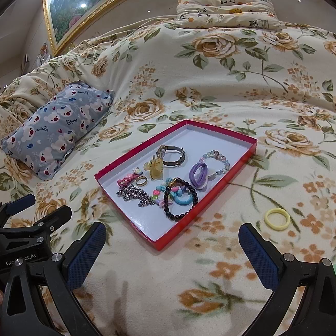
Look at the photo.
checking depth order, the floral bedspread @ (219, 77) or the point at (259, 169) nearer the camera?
point at (259, 169)
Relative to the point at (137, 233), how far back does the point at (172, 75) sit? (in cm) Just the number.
33.4
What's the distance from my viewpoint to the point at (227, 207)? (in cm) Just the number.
21.4
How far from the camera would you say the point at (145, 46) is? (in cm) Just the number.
53.7
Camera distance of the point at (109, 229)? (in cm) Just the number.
23.1
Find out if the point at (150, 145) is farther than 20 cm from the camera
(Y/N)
Y
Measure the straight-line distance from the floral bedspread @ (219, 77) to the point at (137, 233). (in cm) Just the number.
55.5
